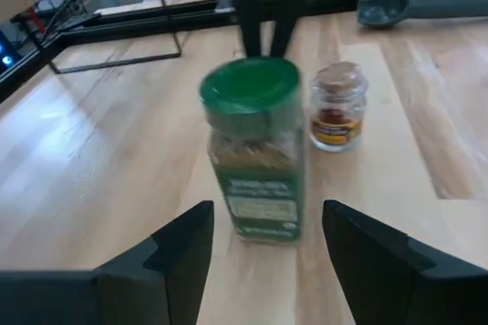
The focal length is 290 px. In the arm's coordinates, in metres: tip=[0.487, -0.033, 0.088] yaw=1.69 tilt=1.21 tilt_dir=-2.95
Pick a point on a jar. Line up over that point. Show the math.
Jar: at (253, 148)
Where the gripper would land: (289, 306)
Error right in the picture ≈ -0.004 m
Error up in the picture ≈ 0.025 m
Picture right, in the arm's axes = (cos(yaw), sin(yaw)) = (cos(1.69), sin(1.69)) = (-0.119, 0.993)
Picture up, in the arm's axes = (-sin(yaw), cos(yaw)) = (-0.993, -0.119)
Move = error right * picture right + error up * picture up = -0.004 * (-0.119, 0.993) + 0.025 * (-0.993, -0.119) = (-0.024, -0.007) m
Target = tip + move = (0.487, -0.033) + (-0.024, -0.007) = (0.463, -0.040) m
Length of the move = sqrt((-0.024)^2 + (-0.007)^2) = 0.025 m
Lined up already (within 0.02 m)? 0.025 >= 0.02, so no
